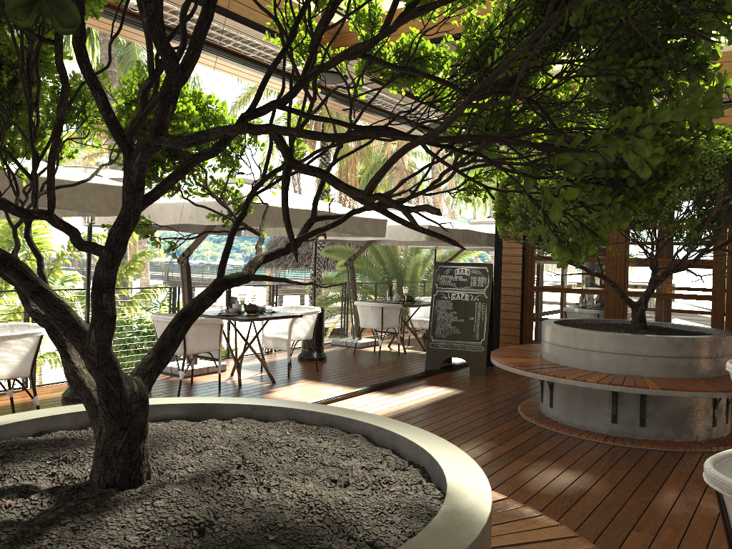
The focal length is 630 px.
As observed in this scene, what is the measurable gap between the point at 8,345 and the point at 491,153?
4117mm

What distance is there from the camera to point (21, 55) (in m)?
1.76

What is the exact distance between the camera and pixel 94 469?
4.81 feet

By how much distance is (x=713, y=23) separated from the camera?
125 cm

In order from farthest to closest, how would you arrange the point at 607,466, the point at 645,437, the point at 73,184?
1. the point at 645,437
2. the point at 607,466
3. the point at 73,184

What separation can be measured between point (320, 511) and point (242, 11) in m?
3.72

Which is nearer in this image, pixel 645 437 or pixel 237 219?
pixel 237 219

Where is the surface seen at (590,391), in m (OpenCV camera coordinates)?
(1.87, 1.08, 5.29)

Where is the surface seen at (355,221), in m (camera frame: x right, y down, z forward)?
(-0.11, -0.45, 6.89)

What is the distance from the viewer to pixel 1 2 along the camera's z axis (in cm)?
196

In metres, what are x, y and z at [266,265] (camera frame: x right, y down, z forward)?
(-4.22, 0.13, 26.80)

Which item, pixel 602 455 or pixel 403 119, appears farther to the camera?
pixel 403 119

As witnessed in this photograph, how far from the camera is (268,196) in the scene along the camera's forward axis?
6.29 meters

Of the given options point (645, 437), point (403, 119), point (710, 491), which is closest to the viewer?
point (710, 491)

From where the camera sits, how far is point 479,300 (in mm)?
8099

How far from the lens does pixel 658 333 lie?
5.44 metres

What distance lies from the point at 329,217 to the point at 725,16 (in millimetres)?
1317

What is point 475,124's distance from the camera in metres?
2.14

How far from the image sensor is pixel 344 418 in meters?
2.17

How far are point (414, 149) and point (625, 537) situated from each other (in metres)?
47.2

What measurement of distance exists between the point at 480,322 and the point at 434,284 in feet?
2.60

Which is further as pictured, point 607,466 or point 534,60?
point 607,466

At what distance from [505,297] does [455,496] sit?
816cm
